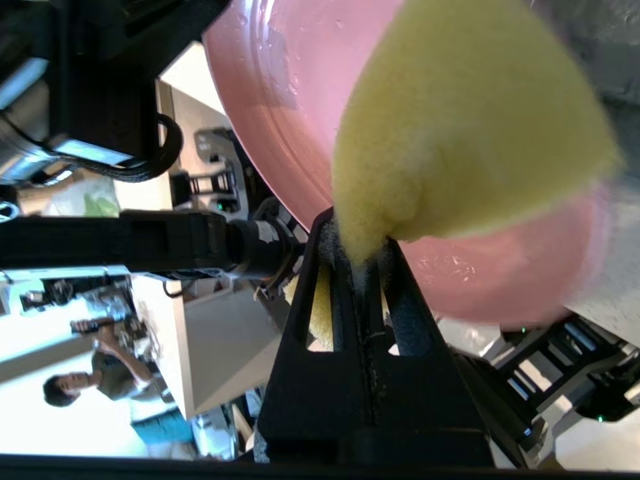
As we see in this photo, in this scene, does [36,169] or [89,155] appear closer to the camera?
[89,155]

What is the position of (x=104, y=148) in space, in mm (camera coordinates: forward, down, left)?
(199, -44, 102)

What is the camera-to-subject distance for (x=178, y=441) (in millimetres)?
3573

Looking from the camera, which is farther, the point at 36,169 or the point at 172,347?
the point at 172,347

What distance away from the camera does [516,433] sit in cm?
53.2

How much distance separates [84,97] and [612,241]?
12.75 inches

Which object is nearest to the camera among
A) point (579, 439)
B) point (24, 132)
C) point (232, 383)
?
point (24, 132)

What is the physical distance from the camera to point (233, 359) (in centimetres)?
186.4

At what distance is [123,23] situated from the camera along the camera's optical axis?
18.9cm

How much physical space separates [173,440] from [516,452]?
3697mm

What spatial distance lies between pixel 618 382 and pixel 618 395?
0.04 meters

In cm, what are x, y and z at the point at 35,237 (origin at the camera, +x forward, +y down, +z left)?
(43.6, -0.3, 29.8)

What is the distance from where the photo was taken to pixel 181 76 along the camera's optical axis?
2.628ft

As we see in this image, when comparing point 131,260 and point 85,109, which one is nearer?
point 85,109

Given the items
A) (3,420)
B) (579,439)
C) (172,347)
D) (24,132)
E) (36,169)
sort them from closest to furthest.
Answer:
(24,132) < (36,169) < (579,439) < (172,347) < (3,420)

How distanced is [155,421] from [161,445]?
13.97 inches

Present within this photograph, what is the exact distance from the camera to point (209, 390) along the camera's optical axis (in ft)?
5.80

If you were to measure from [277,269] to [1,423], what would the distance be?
3847mm

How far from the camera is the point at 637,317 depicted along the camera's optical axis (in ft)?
0.95

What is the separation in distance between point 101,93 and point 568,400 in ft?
4.14

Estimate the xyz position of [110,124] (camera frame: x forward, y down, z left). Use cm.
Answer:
(20.2, -5.6, 10.1)

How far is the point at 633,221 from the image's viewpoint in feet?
0.91

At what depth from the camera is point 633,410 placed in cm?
90.5
